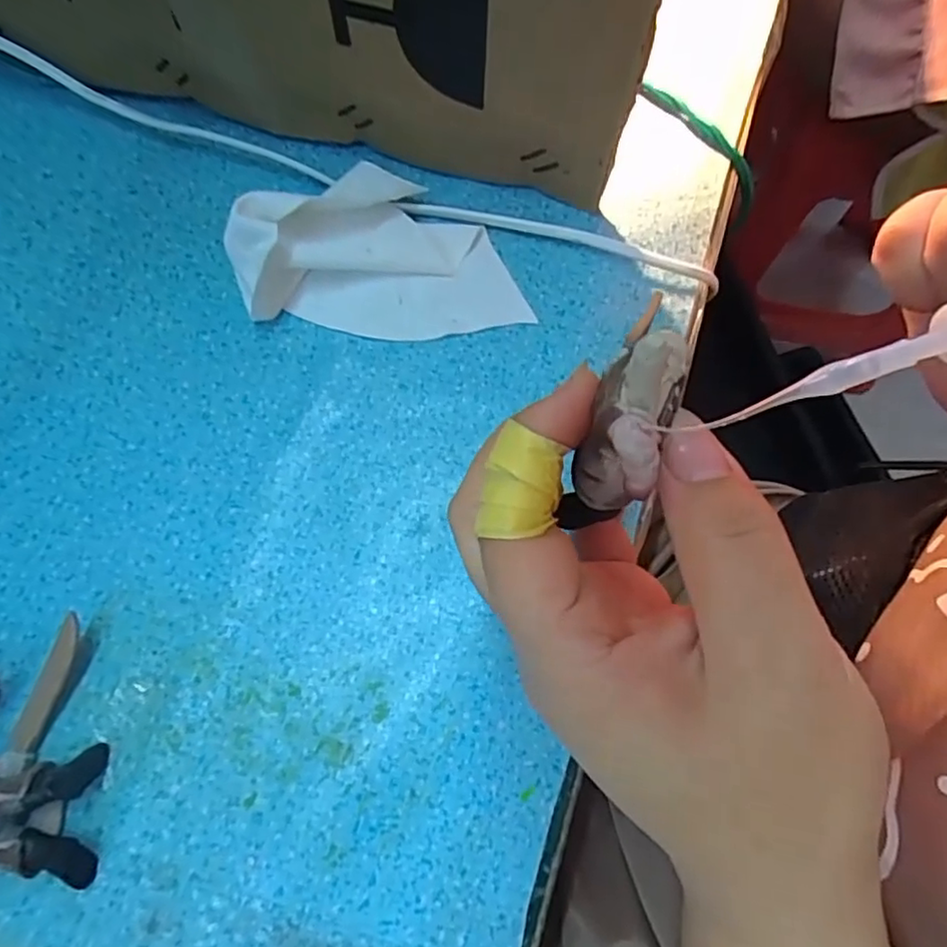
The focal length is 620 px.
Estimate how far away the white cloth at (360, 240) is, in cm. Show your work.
Edge pixels: (234, 276), (487, 234)
True size ≈ 10.5 cm
Size in the image = √((487 - 234)² + (276 - 234)²) = 256 px
Depth = focal length × true size / size in the image = 620 × 10.5 / 256 = 25.4 cm
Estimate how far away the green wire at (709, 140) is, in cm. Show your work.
Edge pixels: (641, 82), (747, 213)
True size ≈ 8.1 cm
Size in the image = √((747 - 641)² + (213 - 82)²) = 169 px
Depth = focal length × true size / size in the image = 620 × 8.1 / 169 = 29.7 cm
